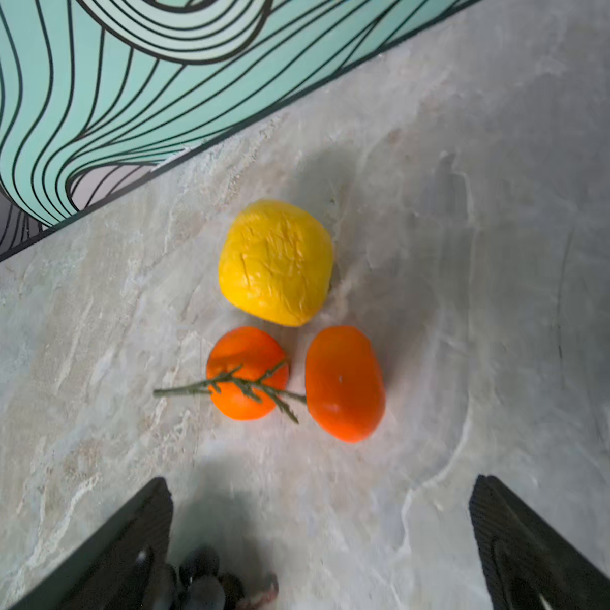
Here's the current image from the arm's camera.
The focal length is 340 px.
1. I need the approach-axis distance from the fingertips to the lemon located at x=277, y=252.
It's 74 mm.
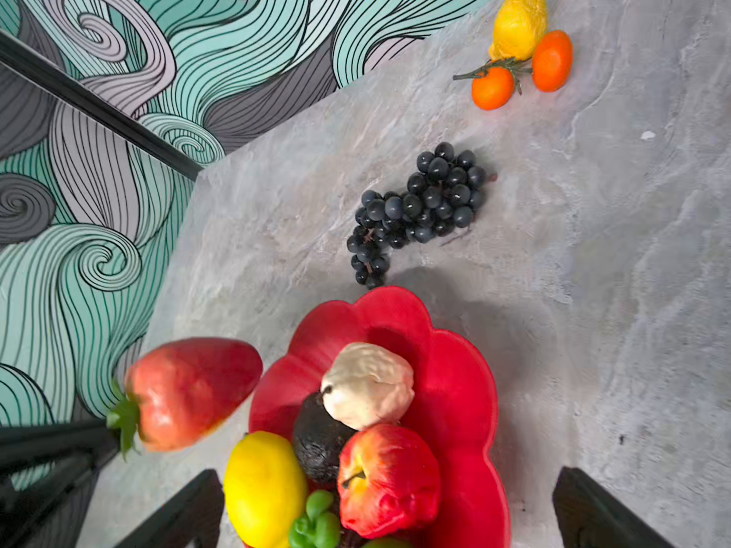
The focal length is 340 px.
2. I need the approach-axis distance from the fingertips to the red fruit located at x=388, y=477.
It's 82 mm.
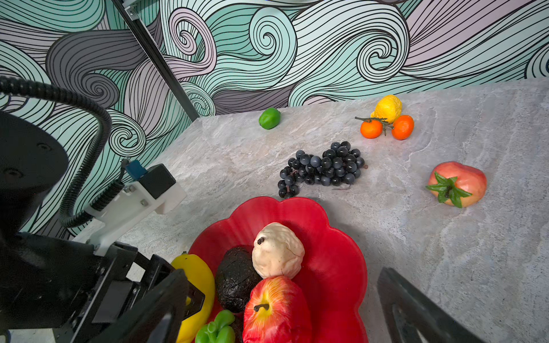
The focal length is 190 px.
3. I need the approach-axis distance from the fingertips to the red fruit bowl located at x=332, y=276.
It's 97 mm.
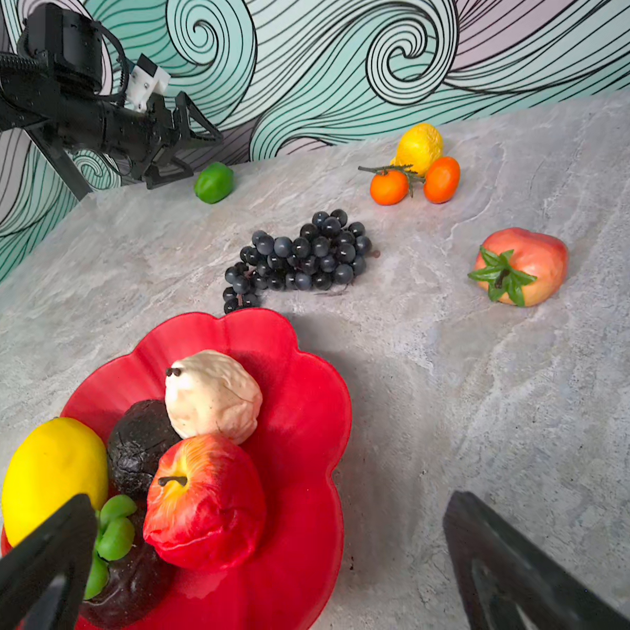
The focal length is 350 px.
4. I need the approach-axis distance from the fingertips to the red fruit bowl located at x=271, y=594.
It's 43 mm.
